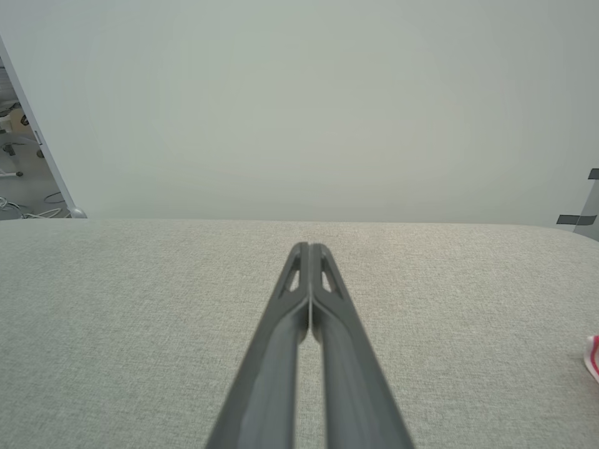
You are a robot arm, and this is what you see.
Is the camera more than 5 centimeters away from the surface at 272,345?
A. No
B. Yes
B
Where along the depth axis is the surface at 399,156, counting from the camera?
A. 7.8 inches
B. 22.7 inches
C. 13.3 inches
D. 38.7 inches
B
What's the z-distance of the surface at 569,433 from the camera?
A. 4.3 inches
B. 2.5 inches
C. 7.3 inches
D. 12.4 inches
C
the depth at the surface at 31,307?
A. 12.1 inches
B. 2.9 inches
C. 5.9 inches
A
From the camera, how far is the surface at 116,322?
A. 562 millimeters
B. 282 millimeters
B
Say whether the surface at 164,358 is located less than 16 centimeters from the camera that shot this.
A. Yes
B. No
B
